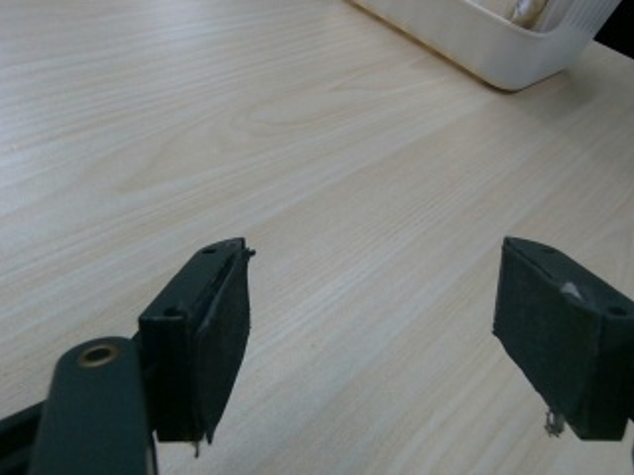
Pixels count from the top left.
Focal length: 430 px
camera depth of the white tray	303 millimeters
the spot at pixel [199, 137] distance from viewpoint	238 millimeters
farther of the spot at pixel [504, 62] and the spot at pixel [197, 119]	the spot at pixel [504, 62]
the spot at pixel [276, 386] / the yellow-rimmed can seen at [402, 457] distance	not found
